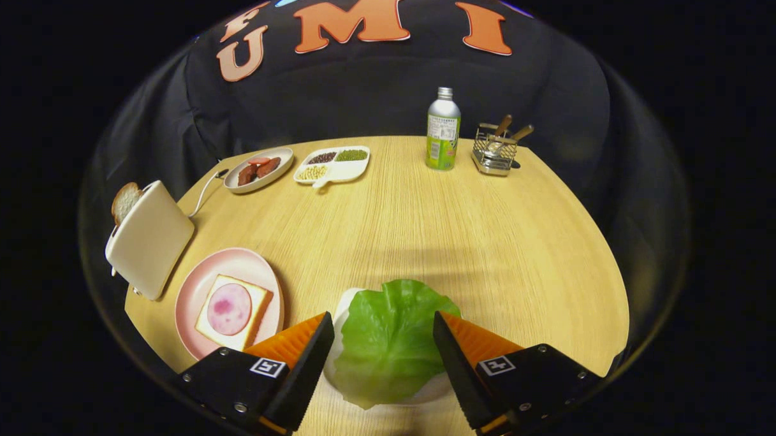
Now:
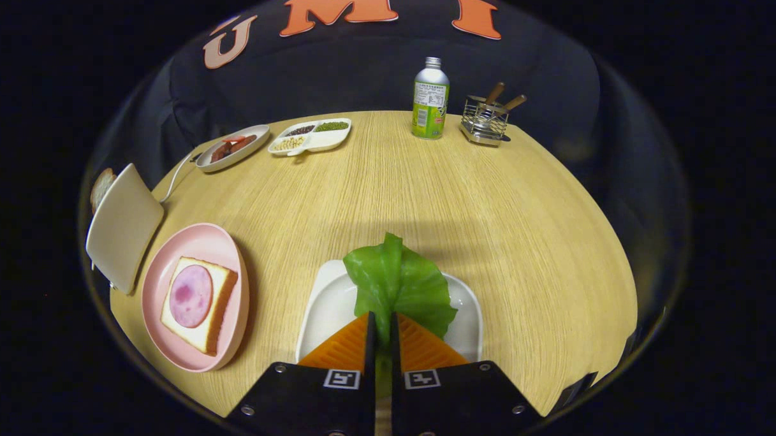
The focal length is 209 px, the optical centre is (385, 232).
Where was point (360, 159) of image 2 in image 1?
[378, 192]
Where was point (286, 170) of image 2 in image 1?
[311, 200]
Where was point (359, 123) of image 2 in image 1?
[377, 151]
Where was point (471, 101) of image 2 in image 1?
[482, 130]
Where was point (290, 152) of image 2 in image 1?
[314, 182]
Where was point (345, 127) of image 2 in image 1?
[364, 156]
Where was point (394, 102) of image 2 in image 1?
[410, 124]
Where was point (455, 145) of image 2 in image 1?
[465, 176]
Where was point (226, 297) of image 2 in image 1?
[263, 312]
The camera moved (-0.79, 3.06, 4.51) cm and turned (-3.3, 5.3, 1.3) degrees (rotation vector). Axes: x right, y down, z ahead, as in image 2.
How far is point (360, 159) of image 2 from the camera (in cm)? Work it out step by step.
Match in image 1: (378, 192)
Lens distortion: too large to triangulate
Depth by eye ≈ 30.6 cm
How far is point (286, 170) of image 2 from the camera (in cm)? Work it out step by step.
Match in image 1: (311, 200)
Lens distortion: too large to triangulate
Depth by eye ≈ 30.0 cm
